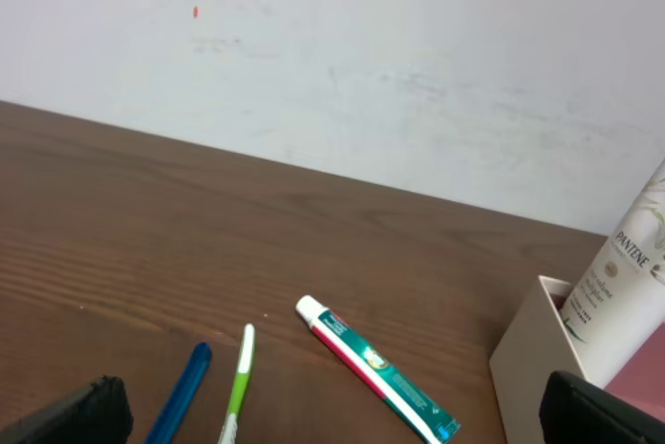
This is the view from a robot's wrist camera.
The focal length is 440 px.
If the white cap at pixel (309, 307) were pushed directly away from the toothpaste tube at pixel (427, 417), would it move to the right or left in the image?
Left.
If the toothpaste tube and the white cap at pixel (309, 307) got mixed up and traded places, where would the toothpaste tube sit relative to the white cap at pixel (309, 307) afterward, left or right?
Left.
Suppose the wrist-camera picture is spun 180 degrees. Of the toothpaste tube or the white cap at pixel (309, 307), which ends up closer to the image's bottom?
The white cap.
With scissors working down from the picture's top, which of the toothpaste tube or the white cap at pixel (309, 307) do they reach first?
The white cap.
